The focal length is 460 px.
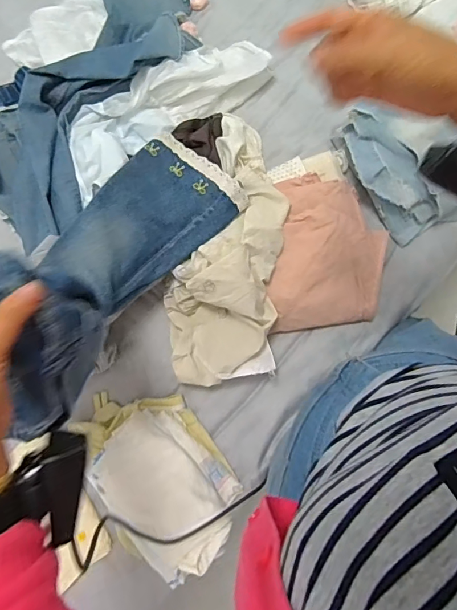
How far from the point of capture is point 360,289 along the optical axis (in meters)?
0.74

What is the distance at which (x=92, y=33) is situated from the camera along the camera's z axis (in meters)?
0.77

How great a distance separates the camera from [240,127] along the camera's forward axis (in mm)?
724

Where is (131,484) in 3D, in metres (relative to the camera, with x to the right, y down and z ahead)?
(-0.136, 0.243, 0.704)

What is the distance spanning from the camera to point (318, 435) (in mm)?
451

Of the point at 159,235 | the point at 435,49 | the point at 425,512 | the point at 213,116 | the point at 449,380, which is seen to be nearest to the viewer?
the point at 425,512

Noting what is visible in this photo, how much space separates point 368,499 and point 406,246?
2.114 feet

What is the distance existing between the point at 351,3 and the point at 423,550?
0.91 m

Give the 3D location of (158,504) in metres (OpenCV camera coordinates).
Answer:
(-0.098, 0.267, 0.702)

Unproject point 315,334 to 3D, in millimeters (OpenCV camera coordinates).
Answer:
(148, 43, 799)

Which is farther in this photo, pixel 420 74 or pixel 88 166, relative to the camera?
pixel 88 166

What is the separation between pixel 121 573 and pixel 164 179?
2.040 ft

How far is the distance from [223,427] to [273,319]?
0.669 ft

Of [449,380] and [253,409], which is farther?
[253,409]

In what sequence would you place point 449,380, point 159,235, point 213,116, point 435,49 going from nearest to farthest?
point 435,49 < point 449,380 < point 159,235 < point 213,116

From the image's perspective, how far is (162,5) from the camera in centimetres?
76.0

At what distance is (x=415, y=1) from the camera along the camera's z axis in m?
0.78

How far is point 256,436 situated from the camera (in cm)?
79.4

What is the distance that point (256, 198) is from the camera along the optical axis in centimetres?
71.9

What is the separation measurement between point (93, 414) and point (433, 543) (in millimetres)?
647

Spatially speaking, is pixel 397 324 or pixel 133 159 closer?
pixel 133 159

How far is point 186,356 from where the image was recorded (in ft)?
2.43

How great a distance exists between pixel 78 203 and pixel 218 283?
24.2 cm
